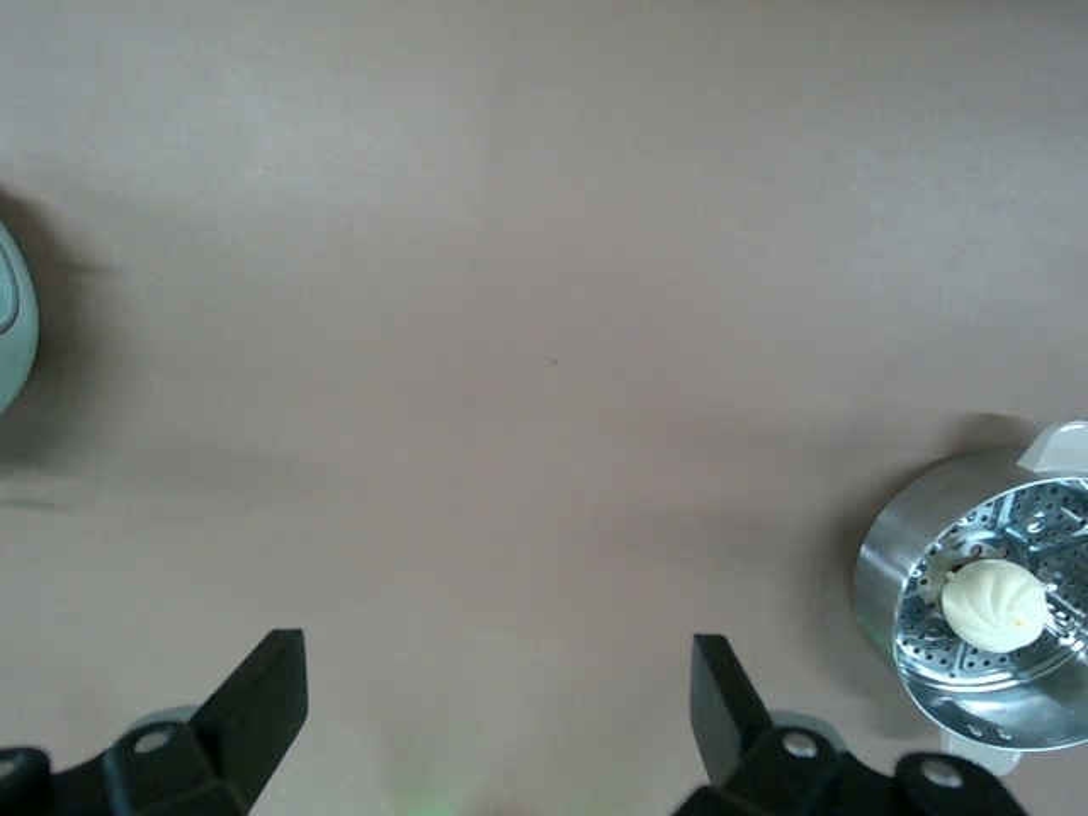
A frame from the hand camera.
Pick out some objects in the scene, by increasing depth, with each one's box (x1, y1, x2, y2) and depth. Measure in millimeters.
- light teal plastic object: [0, 224, 39, 411], 504 mm
- metal steamer pot: [855, 422, 1088, 774], 544 mm

